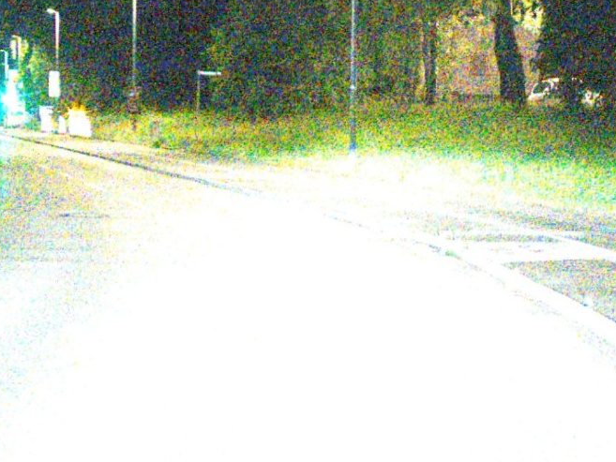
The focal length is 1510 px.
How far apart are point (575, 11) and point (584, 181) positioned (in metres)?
12.0

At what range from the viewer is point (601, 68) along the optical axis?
38.8 meters

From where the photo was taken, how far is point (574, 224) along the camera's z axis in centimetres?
1940

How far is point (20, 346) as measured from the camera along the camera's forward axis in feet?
31.4

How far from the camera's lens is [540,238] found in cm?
1752

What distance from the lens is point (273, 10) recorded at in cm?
6658

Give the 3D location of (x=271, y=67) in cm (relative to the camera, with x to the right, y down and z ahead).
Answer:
(-163, -689, 6669)

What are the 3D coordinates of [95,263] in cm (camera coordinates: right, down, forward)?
(-201, 29, 1440)

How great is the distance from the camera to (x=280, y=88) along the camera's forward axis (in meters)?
65.3

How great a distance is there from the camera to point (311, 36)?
210 feet

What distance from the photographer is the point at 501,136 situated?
30.3 metres

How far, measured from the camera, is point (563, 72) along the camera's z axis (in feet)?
123

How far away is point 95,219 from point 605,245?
6895 mm

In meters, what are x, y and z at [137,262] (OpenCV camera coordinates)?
(-1.62, 0.28, 14.52)

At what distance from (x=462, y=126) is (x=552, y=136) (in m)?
6.72

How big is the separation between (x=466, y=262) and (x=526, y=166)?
11882mm
